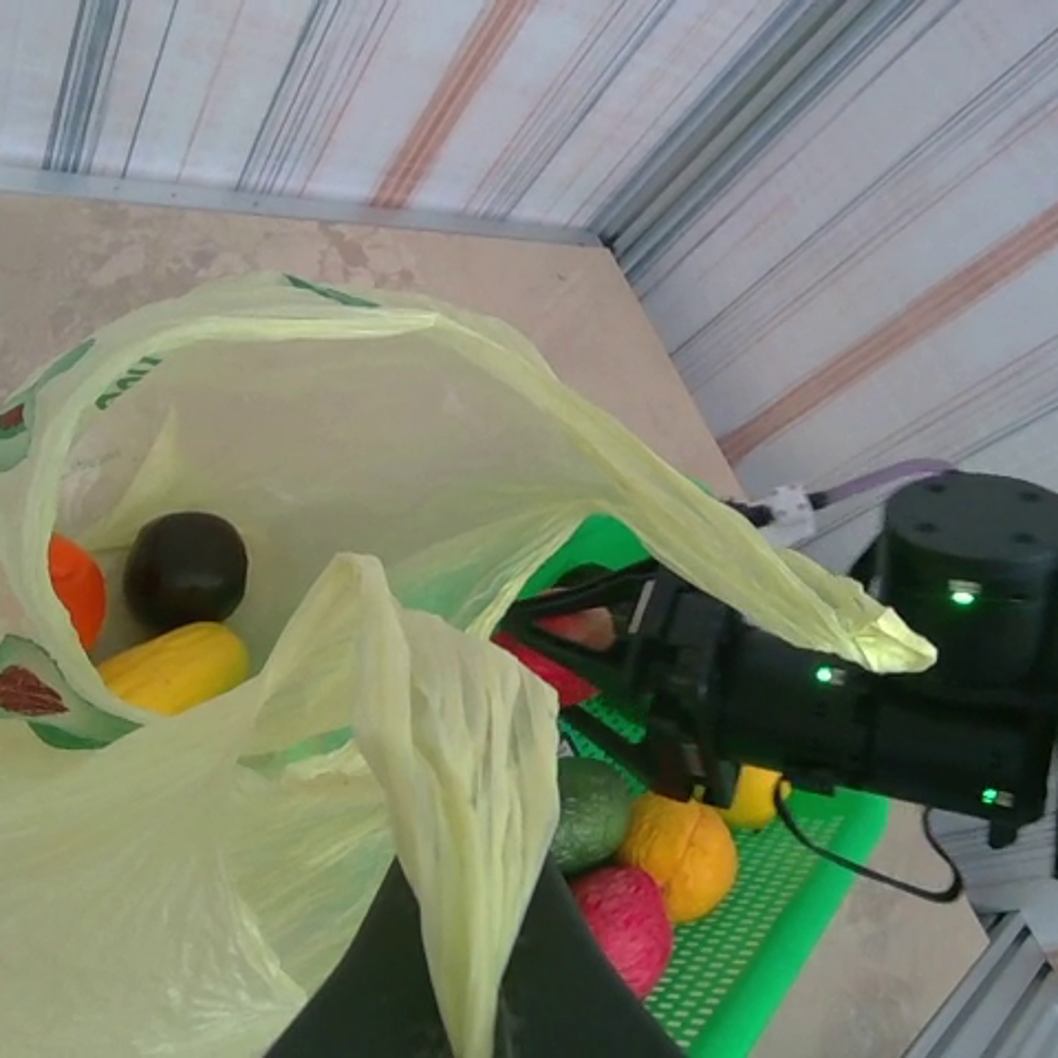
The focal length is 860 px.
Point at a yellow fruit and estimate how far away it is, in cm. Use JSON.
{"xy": [677, 843], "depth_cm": 47.2}
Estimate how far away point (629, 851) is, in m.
0.477
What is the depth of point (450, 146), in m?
0.708
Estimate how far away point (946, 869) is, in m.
0.701
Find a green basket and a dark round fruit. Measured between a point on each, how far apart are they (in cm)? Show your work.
Green basket: at (737, 959), depth ≈ 44.2 cm
Dark round fruit: at (188, 563), depth ≈ 40.5 cm
Gap across the image ≈ 34.2 cm
Depth gap = 44.2 - 40.5 = 3.7 cm
Straight-line distance = √(gap across the image² + depth gap²) = √(34.2² + 3.7²) = 34.4 cm
